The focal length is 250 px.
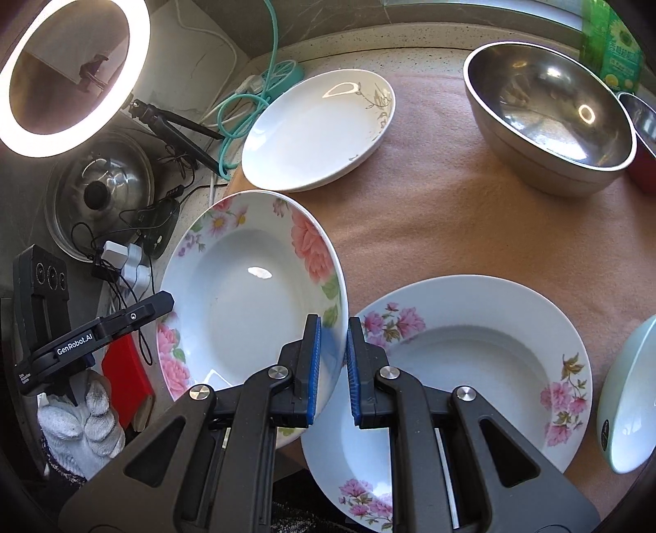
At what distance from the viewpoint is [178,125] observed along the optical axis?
0.34 meters

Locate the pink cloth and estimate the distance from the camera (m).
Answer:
(431, 213), 0.177 m

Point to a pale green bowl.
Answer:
(627, 406)

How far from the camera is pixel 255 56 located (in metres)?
0.43

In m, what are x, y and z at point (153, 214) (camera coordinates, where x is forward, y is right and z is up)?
(0.439, -0.377, 0.095)

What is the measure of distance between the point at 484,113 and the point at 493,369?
157 millimetres

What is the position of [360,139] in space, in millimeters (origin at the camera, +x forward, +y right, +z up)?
(226, 30, 117)

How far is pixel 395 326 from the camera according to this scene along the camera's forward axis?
0.15 meters

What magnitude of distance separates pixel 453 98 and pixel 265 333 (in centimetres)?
27.5

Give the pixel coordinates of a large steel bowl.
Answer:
(550, 123)

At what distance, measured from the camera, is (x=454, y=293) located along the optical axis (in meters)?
0.13

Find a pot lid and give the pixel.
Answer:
(99, 193)

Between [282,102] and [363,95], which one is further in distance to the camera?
[282,102]

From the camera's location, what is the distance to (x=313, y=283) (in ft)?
0.45

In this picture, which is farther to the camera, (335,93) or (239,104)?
(239,104)

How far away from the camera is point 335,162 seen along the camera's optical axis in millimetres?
232

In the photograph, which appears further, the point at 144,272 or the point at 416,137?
the point at 144,272

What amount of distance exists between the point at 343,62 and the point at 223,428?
500 mm

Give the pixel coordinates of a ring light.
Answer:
(70, 74)

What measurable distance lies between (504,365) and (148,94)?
1.997 feet

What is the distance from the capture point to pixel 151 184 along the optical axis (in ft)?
1.53

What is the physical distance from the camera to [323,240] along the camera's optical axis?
0.410 feet
